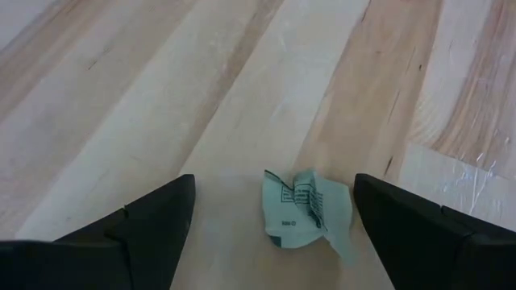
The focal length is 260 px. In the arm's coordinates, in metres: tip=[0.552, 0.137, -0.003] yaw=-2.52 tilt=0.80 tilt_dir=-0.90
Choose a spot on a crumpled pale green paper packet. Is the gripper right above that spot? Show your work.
Crumpled pale green paper packet: at (306, 207)
Spot straight below the gripper: (281, 188)
Gap right in the picture: about 0.009 m
Gap up in the picture: about -0.010 m
Picture right, in the arm's axes = (cos(yaw), sin(yaw)) = (cos(-2.52), sin(-2.52)) = (-0.813, -0.582)
Picture up, in the arm's axes = (-sin(yaw), cos(yaw)) = (0.582, -0.813)
Move = gap right * picture right + gap up * picture up = 0.009 * (-0.813, -0.582) + (-0.010) * (0.582, -0.813) = (-0.013, 0.003) m
Goal = tip + move = (0.552, 0.137) + (-0.013, 0.003) = (0.539, 0.140) m
Length of the move = sqrt((-0.013)^2 + 0.003^2) = 0.013 m
Lined up (within 0.02 m)? 0.013 < 0.02, so yes
